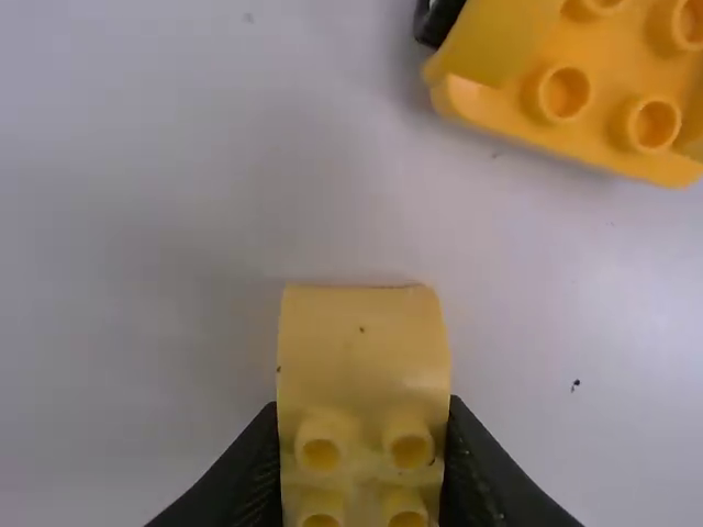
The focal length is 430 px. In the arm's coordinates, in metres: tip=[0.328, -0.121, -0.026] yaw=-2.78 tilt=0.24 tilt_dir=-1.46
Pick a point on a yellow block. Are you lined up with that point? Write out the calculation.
Yellow block: at (363, 384)
Spot straight below the gripper: (363, 423)
Offset right in the image ≈ -0.001 m
Offset up in the image ≈ 0.020 m
Image right, in the arm's axes = (cos(yaw), sin(yaw)) = (cos(-2.78), sin(-2.78)) = (-0.935, -0.354)
Image up, in the arm's axes = (-sin(yaw), cos(yaw)) = (0.354, -0.935)
Move = offset right · image right + offset up · image up = -0.001 · (-0.935, -0.354) + 0.020 · (0.354, -0.935) = (0.008, -0.018) m
Goal = tip + move = (0.328, -0.121) + (0.008, -0.018) = (0.336, -0.139) m
Length of the move = √(0.008² + (-0.018)²) = 0.01970 m
Lined up (within 0.02 m)? 0.01970 < 0.02, so yes
